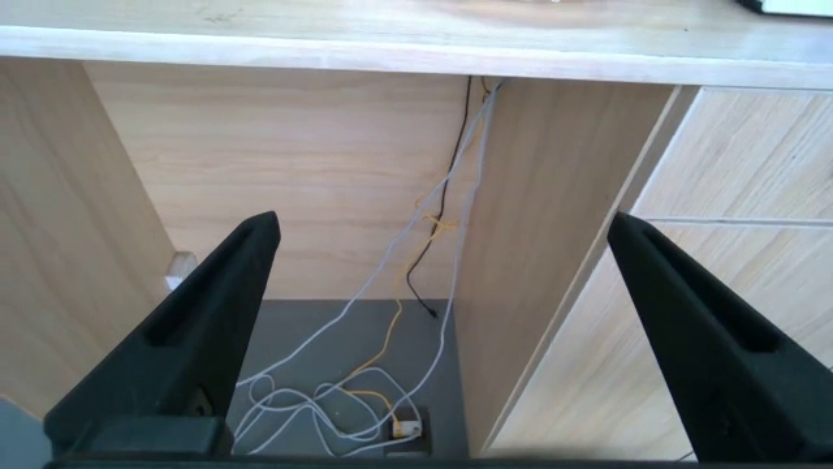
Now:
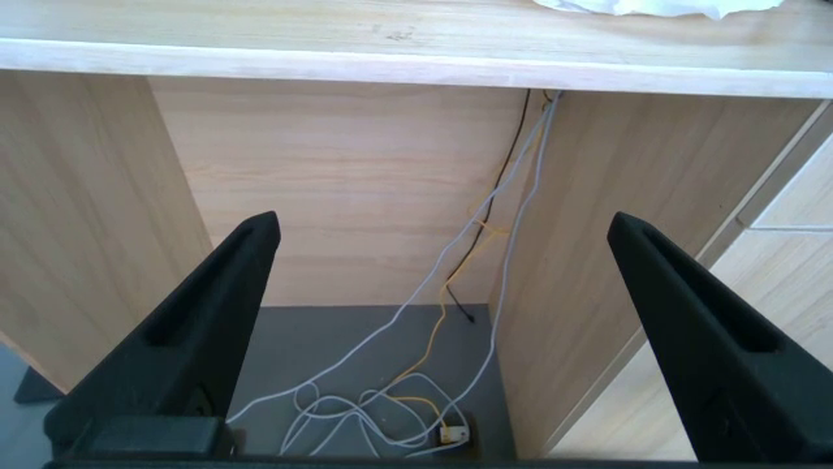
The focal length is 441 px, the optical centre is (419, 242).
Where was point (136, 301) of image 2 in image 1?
[65, 290]
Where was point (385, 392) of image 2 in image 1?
[341, 386]
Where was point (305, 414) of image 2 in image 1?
[258, 407]
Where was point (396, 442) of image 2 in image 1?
[347, 435]
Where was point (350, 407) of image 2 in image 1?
[304, 400]
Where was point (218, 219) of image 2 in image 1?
[171, 212]
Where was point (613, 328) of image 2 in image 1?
[534, 322]
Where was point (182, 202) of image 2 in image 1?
[130, 193]
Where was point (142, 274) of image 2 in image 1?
[75, 263]
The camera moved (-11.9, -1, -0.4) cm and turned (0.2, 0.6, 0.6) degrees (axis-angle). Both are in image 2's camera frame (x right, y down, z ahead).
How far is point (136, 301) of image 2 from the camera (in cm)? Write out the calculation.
Match in image 1: (65, 290)
Lens distortion: small
With the camera's turn undone = (65, 290) rotated by (-0.2, -0.6, -0.6) degrees = (58, 296)
Shift in x = 58 - 136 = -78 px
Pixels from centre = 58 - 419 = -361 px
Depth = (focal length * move right - pixels from centre * move ahead) / shift = (441 * (-11.9) - (-361) * (-0.4)) / (-78) = (-5247.9 - 144.4) / (-78) = -5392.3 / (-78) = 69.1 cm
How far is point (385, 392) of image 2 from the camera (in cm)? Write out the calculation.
Match in image 1: (341, 386)
Lens distortion: small
With the camera's turn undone = (341, 386) rotated by (-0.2, -0.6, -0.6) degrees = (338, 389)
Shift in x = 338 - 385 = -47 px
Pixels from centre = 338 - 419 = -81 px
Depth = (focal length * move right - pixels from centre * move ahead) / shift = (441 * (-11.9) - (-81) * (-0.4)) / (-47) = (-5247.9 - 32.4) / (-47) = -5280.3 / (-47) = 112.3 cm
